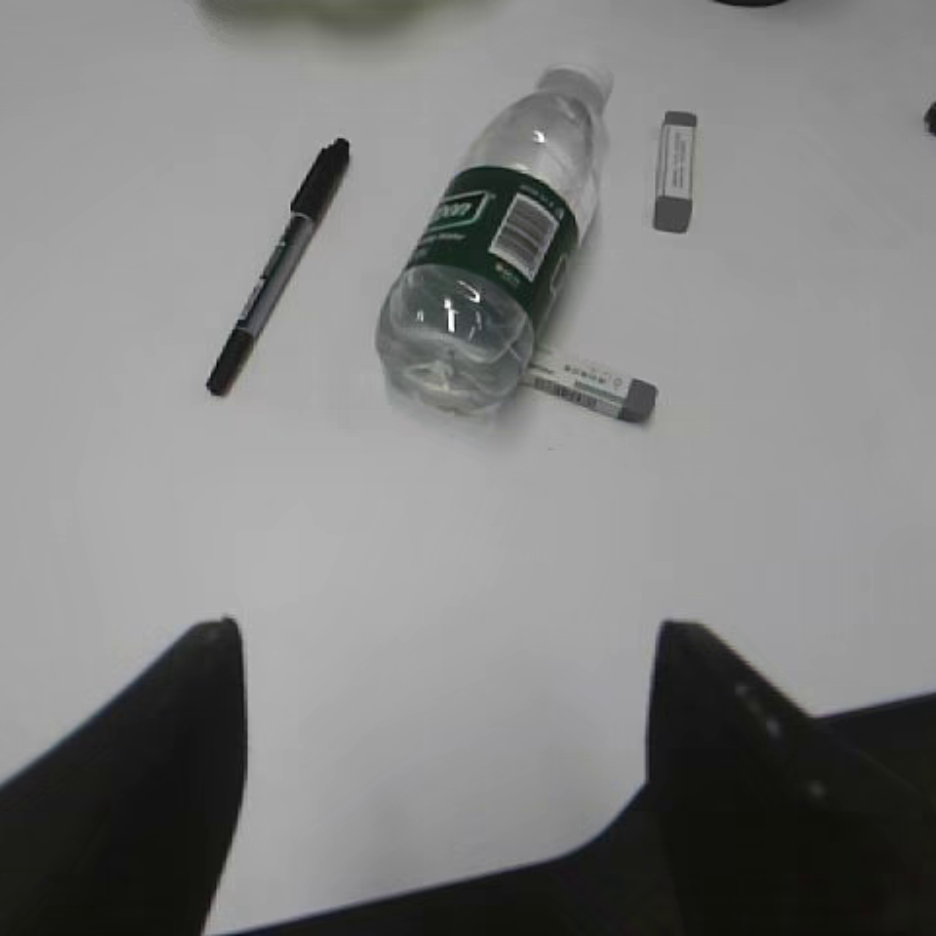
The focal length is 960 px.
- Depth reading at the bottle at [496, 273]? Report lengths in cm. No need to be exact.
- 35 cm
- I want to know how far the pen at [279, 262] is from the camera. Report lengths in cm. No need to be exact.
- 41 cm
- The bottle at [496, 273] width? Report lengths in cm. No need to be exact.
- 6 cm
